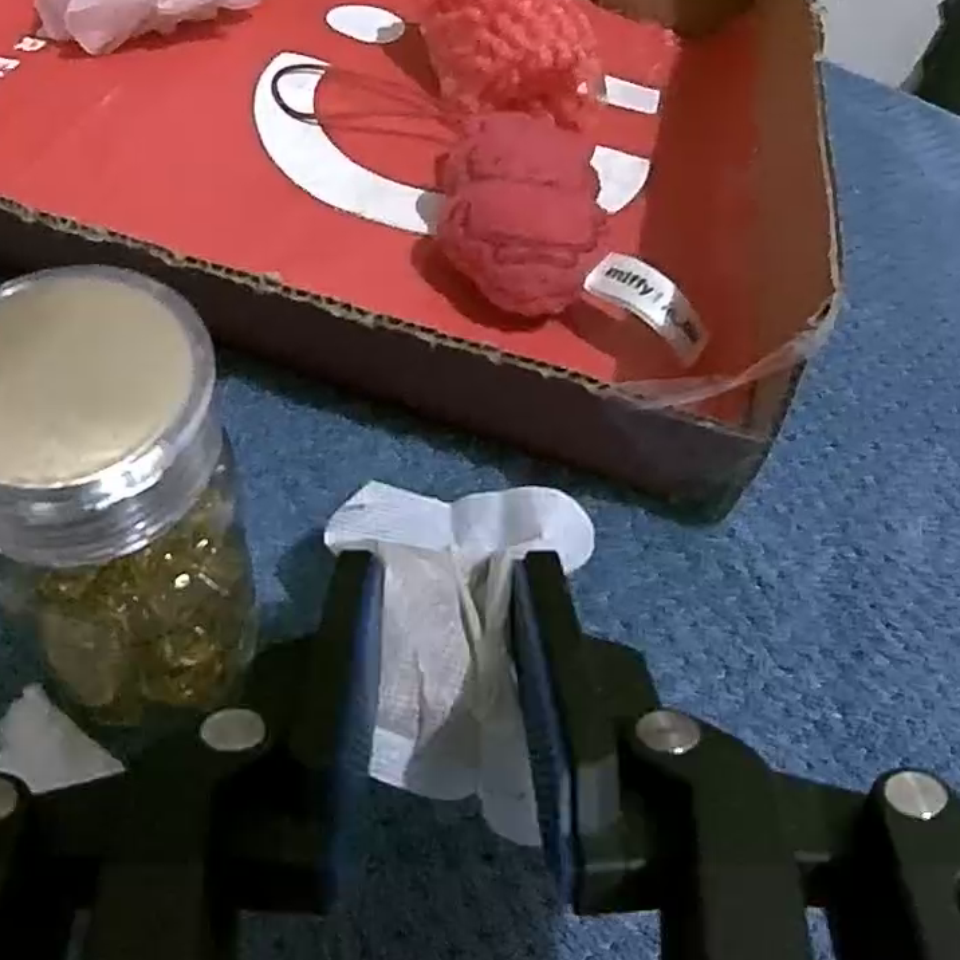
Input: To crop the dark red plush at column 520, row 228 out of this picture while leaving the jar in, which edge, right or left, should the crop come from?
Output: Right
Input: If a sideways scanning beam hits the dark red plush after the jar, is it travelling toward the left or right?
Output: Right
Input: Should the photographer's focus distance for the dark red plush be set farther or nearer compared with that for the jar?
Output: Farther
